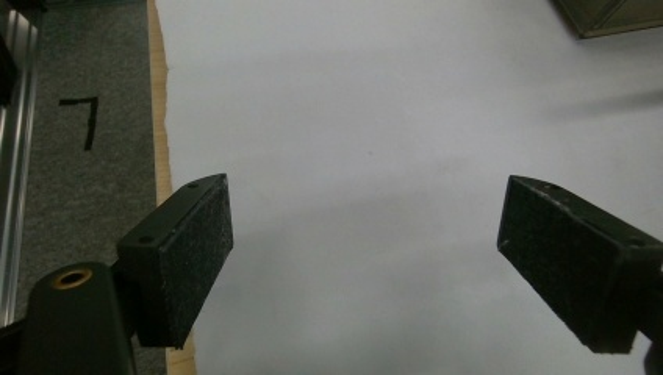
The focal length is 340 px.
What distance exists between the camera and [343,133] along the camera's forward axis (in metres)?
0.144

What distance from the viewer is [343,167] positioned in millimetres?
138

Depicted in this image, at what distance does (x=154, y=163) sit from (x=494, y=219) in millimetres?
925

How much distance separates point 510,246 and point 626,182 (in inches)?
3.58

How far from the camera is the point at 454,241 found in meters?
0.129

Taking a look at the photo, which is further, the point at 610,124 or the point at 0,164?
the point at 0,164

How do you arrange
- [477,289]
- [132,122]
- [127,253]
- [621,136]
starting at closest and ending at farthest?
[127,253] < [477,289] < [621,136] < [132,122]

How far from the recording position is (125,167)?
2.890ft

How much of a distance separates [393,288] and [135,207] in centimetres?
88.4

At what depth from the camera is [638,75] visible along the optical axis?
0.161 m

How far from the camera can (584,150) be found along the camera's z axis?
0.146 meters

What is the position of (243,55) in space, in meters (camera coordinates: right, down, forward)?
(-0.041, -0.061, 0.156)

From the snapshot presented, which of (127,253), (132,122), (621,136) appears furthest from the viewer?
(132,122)

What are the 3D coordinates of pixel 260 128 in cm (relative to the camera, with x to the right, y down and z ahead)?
(-3.0, -2.5, 14.3)

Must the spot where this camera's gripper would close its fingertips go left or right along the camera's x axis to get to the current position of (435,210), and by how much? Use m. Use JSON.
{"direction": "right", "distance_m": 0.031}

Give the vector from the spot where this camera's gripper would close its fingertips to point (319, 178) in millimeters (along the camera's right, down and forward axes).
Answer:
(-14, -11, 23)

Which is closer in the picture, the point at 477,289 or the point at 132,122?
the point at 477,289

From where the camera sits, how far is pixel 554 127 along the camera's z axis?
15.0 centimetres

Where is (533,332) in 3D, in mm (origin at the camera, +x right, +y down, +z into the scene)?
(71, 51, 118)

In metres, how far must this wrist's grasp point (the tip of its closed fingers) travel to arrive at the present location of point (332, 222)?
0.020

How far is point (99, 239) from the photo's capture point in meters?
0.811

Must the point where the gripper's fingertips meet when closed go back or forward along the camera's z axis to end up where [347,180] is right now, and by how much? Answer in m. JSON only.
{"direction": "forward", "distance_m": 0.023}

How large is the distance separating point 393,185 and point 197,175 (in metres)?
0.078

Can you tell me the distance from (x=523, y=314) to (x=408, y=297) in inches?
1.62

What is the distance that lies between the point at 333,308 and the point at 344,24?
5.20 inches

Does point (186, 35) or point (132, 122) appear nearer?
point (186, 35)

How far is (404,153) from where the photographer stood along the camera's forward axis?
0.142m
